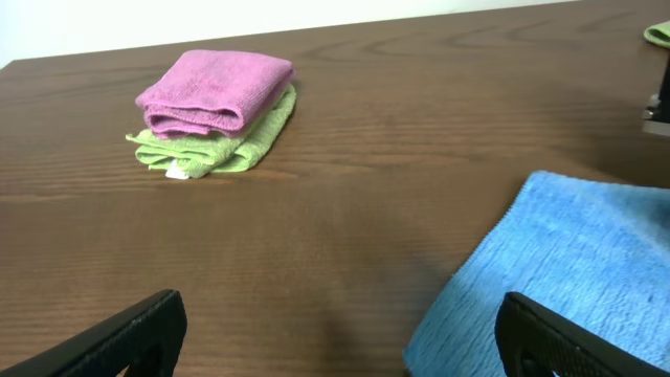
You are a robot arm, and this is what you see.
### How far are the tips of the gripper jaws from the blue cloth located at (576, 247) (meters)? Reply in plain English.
The distance from the fingertips to the blue cloth located at (576, 247) is 0.226 meters.

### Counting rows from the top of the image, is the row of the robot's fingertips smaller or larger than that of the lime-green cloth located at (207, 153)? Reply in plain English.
The row number is larger for the robot's fingertips.

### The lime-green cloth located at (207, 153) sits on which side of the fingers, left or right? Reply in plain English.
Measured against the claw, the lime-green cloth located at (207, 153) lies left.

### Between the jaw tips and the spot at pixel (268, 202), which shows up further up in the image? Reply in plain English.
In the image, the spot at pixel (268, 202) appears further up.

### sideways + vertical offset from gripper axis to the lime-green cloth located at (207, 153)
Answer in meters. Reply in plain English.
To line the gripper up with the lime-green cloth located at (207, 153) in its own frame, it should move 0.117 meters to the left and 0.034 meters down.

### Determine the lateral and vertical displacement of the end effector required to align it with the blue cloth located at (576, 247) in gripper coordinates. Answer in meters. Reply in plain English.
The sideways and vertical offset from the gripper's axis to the blue cloth located at (576, 247) is 0.172 meters to the right and 0.072 meters down.

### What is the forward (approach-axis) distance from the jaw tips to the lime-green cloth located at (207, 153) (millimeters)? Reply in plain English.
In the gripper's forward direction, the gap from the tips to the lime-green cloth located at (207, 153) measures 219 millimeters.

